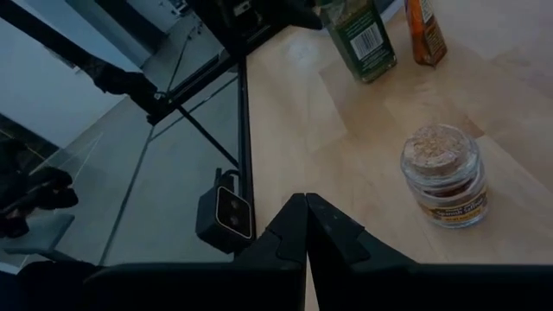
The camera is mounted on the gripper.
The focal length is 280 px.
For this image, determine the depth of the small cork-topped jar at (445, 176). Answer in cm. -> 14.4
Point (178, 63) closer than 600 centimetres to the lens? True or false? -> true
Point (458, 166) — depth (cm)? -> 14.1
How far does point (421, 238) lie from the point of view of this shot (cm)? -> 18.2
Camera-to-point (157, 213) range (cm)? -> 207.5
I'd like the distance from the camera to point (511, 47). Answer in cm. -> 22.9
What distance is point (244, 231) from the camera at (cm)? -> 25.1
